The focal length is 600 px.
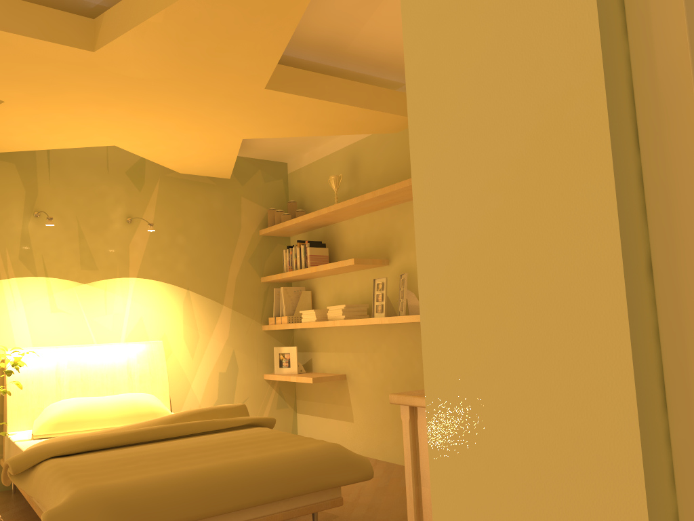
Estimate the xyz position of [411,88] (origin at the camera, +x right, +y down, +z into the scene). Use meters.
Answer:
(0.11, -0.28, 0.98)

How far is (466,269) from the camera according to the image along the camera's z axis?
2.85ft

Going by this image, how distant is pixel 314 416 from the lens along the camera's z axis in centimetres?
487

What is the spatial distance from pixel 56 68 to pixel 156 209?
193 cm

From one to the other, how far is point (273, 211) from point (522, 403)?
4.38 meters

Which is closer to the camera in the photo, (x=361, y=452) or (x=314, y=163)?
(x=361, y=452)

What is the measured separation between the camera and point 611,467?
2.23 ft

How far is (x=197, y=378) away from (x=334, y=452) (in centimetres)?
237

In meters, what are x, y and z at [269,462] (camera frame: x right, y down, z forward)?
(-0.31, 0.79, 2.37)

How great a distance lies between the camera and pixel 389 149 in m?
4.18

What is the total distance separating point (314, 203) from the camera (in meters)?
4.95

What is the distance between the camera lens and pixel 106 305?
4301mm

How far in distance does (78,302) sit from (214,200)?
51.8 inches

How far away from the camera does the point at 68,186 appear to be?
425cm

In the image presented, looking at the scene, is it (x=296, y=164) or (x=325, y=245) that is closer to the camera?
(x=325, y=245)

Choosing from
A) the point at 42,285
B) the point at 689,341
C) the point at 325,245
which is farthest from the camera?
the point at 325,245

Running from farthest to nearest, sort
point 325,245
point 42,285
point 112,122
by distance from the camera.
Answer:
point 325,245, point 42,285, point 112,122

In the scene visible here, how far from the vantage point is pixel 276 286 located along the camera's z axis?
5.12 metres

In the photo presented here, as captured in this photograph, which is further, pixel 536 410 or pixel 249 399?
pixel 249 399

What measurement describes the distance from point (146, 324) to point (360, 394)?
1.66 meters

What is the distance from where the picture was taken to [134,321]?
440 centimetres

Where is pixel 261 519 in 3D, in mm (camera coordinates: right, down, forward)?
(-333, 1006, 2333)

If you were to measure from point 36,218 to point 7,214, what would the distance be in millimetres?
179
